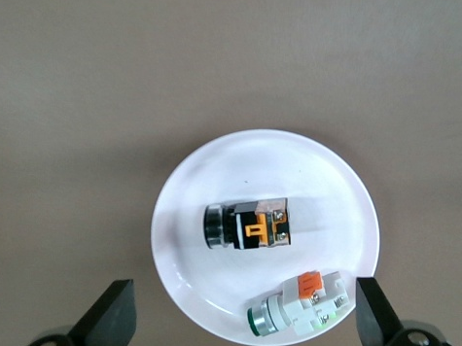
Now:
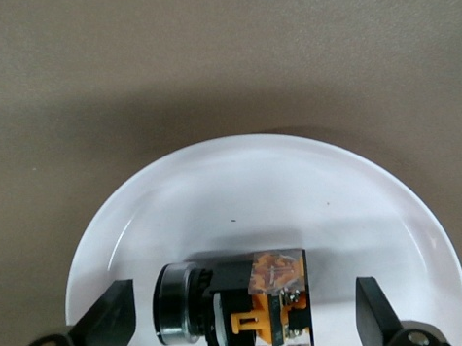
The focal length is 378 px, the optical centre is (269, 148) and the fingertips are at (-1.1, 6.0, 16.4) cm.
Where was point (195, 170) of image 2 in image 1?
[223, 153]
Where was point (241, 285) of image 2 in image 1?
[251, 210]
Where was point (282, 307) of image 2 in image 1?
[273, 222]
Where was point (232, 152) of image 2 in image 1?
[245, 141]
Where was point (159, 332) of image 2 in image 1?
[207, 240]
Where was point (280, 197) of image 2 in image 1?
[273, 167]
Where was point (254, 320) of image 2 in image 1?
[258, 229]
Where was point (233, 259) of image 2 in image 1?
[247, 202]
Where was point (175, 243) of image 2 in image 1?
[213, 195]
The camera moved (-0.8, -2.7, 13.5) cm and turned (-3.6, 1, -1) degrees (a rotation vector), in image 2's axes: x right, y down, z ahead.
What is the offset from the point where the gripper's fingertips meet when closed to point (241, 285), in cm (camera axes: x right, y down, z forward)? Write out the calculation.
Same point in image 1: (251, 210)
Lens distortion: small
With the camera's turn undone = (251, 210) rotated by (3.6, -1, 1) degrees = (244, 186)
Disparity in y = 186 - 285 = -99 px
Pixels from centre = 186 - 148 = 38 px
Depth = (focal length * move down - pixels from centre * move ahead) / disparity = (378 * (-2.7) - 38 * 13.5) / (-99) = (-1020.6 - 513) / (-99) = -1533.6 / (-99) = 15.5 cm
Right of the camera = (x - centre x) * depth / focal length = (241 - 269) * 15.5 / 378 = -1.1 cm
Down from the camera = (y - centre y) * depth / focal length = (285 - 148) * 15.5 / 378 = 5.6 cm
Offset = (right, down, depth) - fingertips = (-1.1, 5.6, 15.5) - (-1.1, 6.0, 16.4) = (0.0, -0.4, -0.9) cm
Between the fingers? yes
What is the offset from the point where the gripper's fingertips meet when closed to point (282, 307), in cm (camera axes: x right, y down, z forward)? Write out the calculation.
Same point in image 1: (273, 222)
Lens distortion: small
With the camera's turn undone = (273, 222) rotated by (3.6, -1, 1) degrees = (265, 198)
Disparity in y = 198 - 307 = -109 px
Pixels from centre = 198 - 148 = 50 px
Depth = (focal length * move down - pixels from centre * move ahead) / disparity = (378 * (-2.7) - 50 * 13.5) / (-109) = (-1020.6 - 675) / (-109) = -1695.6 / (-109) = 15.6 cm
Right of the camera = (x - centre x) * depth / focal length = (282 - 269) * 15.6 / 378 = 0.5 cm
Down from the camera = (y - centre y) * depth / focal length = (307 - 148) * 15.6 / 378 = 6.6 cm
Offset = (right, down, depth) - fingertips = (0.5, 6.6, 15.6) - (-1.1, 6.0, 16.4) = (1.6, 0.6, -0.8) cm
Between the fingers? yes
